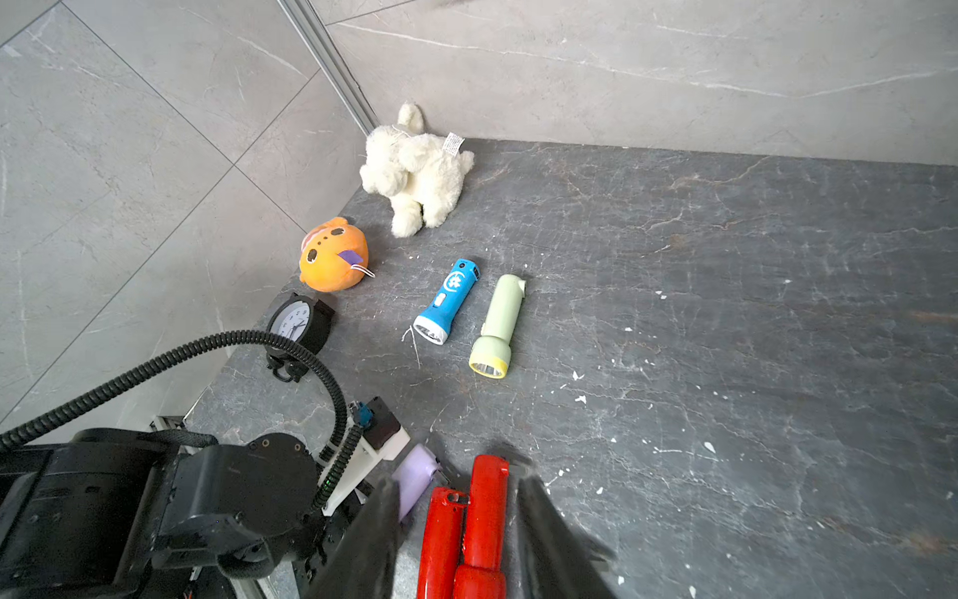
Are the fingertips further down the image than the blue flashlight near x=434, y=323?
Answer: yes
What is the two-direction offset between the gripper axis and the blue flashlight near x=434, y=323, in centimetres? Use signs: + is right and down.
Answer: (-3.8, 12.8)
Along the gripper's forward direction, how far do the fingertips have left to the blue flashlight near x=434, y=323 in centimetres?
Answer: 30.8
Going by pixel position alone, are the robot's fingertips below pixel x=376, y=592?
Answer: no
